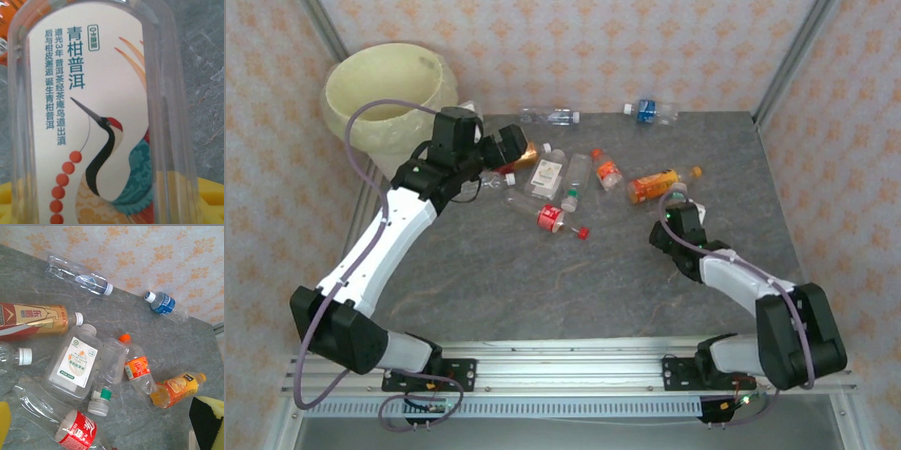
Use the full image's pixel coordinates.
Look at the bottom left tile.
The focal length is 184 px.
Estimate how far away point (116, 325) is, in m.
0.515
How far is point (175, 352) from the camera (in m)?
0.595
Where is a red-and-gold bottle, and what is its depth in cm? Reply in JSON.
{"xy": [27, 320], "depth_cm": 32.5}
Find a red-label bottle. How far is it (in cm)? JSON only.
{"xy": [76, 431], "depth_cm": 29.9}
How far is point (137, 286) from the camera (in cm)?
57.7
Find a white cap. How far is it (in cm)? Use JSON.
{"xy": [25, 356], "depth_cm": 31.8}
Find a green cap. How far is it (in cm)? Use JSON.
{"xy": [105, 394], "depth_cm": 36.6}
